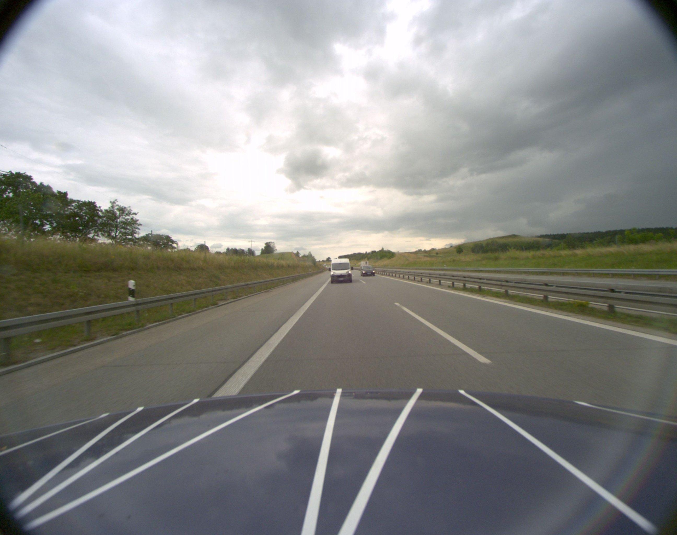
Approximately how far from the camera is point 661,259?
17379 mm

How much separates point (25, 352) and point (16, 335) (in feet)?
2.82

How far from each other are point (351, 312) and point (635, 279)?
72.2 ft

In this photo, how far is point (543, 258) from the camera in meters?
28.1

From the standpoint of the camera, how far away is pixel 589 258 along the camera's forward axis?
2266 cm

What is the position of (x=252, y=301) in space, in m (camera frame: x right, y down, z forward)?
(-4.77, 1.70, 13.04)

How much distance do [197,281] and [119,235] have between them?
3283 centimetres

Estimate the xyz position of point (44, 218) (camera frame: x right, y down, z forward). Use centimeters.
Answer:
(-3768, -656, 3030)

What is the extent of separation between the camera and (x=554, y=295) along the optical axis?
772cm

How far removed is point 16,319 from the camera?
5558mm

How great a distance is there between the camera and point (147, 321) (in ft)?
24.6

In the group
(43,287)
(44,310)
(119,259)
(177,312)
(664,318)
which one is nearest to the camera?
(664,318)

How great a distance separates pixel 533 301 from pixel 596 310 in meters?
2.12

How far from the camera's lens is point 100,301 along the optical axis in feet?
25.1

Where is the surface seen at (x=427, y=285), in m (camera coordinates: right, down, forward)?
(6.20, 1.09, 16.87)

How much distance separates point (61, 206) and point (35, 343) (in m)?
43.3

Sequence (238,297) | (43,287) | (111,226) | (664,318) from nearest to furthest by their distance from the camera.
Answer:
(664,318)
(43,287)
(238,297)
(111,226)

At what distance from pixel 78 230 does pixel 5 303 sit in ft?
131

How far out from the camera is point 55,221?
31.9 metres

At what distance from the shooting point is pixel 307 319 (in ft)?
25.2

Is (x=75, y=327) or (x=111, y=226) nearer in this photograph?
(x=75, y=327)

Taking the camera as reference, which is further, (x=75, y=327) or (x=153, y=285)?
(x=153, y=285)

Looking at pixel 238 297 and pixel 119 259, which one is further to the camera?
pixel 238 297
